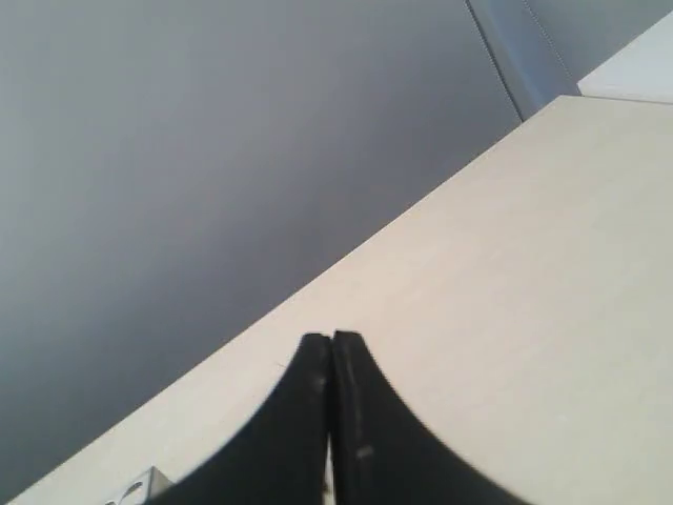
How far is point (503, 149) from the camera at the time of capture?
2.205ft

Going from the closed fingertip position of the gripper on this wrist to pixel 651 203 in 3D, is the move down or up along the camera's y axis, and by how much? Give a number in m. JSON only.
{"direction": "up", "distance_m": 0.055}

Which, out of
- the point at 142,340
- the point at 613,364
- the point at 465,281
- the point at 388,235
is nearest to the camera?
the point at 613,364

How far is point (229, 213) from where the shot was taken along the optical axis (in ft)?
3.105

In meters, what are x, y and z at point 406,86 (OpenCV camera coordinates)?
(0.126, -0.255, 0.915)

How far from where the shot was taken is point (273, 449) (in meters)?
0.072

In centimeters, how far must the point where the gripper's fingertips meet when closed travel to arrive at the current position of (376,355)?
38.1

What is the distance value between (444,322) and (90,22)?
0.705 m

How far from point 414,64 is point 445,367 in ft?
2.058

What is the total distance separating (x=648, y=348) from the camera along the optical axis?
0.331 meters

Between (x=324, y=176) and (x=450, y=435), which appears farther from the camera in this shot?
(x=324, y=176)

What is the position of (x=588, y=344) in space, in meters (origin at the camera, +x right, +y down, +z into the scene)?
(0.174, 0.078, 0.359)

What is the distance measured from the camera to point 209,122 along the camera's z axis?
88.3cm

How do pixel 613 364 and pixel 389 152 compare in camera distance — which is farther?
pixel 389 152

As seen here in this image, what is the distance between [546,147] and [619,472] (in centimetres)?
40.8

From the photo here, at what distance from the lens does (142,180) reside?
901 mm

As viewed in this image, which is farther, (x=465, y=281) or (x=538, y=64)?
(x=538, y=64)

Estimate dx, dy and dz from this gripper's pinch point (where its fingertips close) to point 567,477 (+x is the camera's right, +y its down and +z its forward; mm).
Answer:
(133, 108, 178)

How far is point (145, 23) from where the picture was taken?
0.815 meters

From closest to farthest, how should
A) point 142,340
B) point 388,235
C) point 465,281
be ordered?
point 465,281
point 388,235
point 142,340

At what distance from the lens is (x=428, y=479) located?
0.210 feet

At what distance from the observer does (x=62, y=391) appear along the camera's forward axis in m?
1.036

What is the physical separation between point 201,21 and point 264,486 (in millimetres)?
870

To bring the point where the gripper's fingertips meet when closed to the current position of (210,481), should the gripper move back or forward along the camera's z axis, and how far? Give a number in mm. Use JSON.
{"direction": "back", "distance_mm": 57}

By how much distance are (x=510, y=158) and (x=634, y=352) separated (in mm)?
351

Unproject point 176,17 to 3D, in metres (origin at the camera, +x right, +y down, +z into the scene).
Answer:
(-0.249, -0.335, 0.819)

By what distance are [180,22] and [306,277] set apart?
1.627 feet
